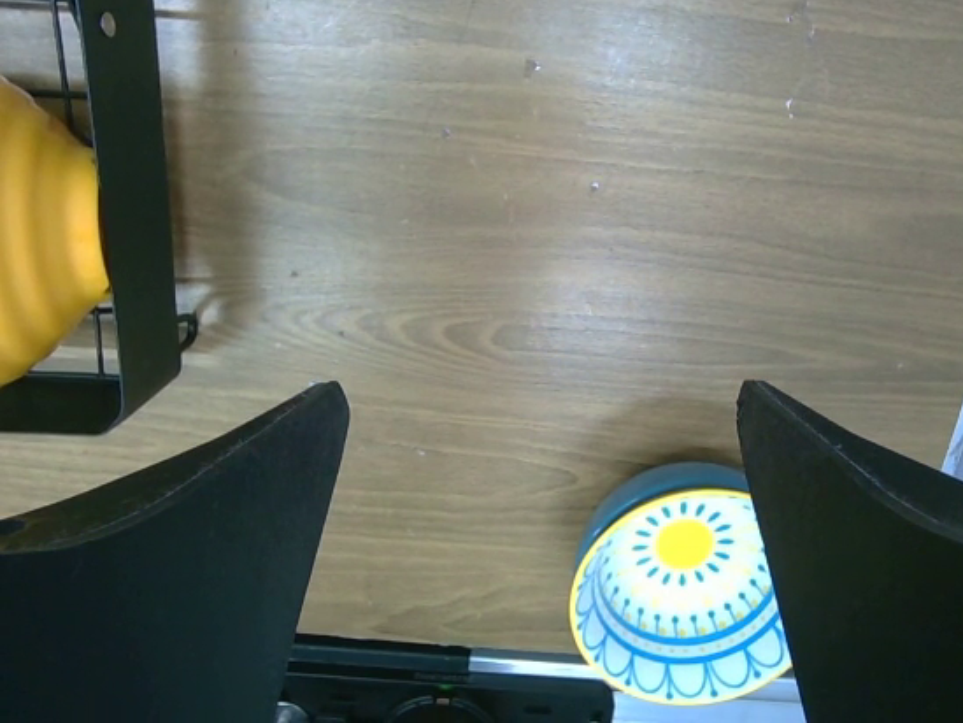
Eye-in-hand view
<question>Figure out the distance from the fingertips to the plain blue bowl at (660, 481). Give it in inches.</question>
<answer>7.4 in.</answer>
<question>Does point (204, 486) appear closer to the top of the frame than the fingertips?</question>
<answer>No.</answer>
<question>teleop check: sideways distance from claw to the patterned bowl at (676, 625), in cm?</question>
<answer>6.5 cm to the right.</answer>
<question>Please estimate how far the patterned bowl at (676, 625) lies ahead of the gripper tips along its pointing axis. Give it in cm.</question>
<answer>2.3 cm.</answer>
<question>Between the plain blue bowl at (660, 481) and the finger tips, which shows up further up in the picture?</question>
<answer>The finger tips.</answer>
